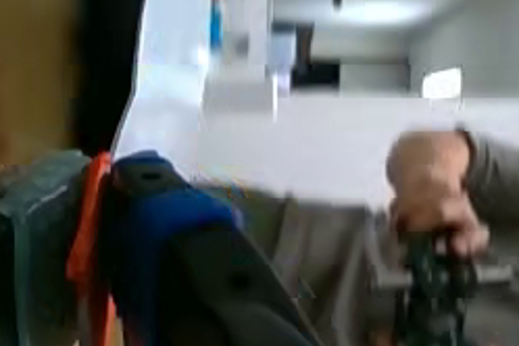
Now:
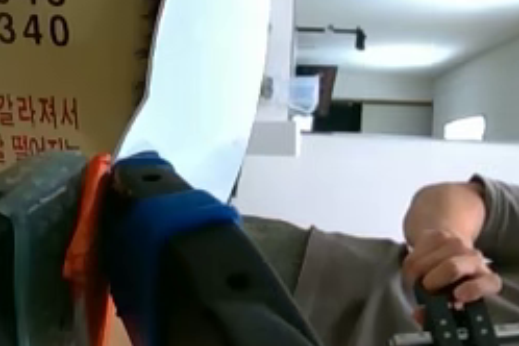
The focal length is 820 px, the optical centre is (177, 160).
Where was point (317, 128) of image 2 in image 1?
[295, 84]
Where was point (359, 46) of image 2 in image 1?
[336, 3]
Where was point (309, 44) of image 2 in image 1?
[285, 1]
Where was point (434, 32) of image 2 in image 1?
out of view
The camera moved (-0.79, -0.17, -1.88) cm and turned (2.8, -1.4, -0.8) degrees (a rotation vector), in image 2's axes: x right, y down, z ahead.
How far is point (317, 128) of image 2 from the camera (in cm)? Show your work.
Same point in image 1: (295, 84)
Lens distortion: small
Without the rotation = (295, 84) rotated by (-2.8, 1.4, 0.8) degrees = (316, 126)
Disparity in y = 126 - 128 = -2 px, too small to triangulate
Estimated depth: about 262.0 cm
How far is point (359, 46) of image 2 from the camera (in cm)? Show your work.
Same point in image 1: (336, 3)
Lens distortion: small
Without the rotation = (336, 3) rotated by (-2.8, 1.4, 0.8) degrees = (357, 46)
Disparity in x = 357 - 359 = -2 px, too small to triangulate
Estimated depth: about 285.9 cm
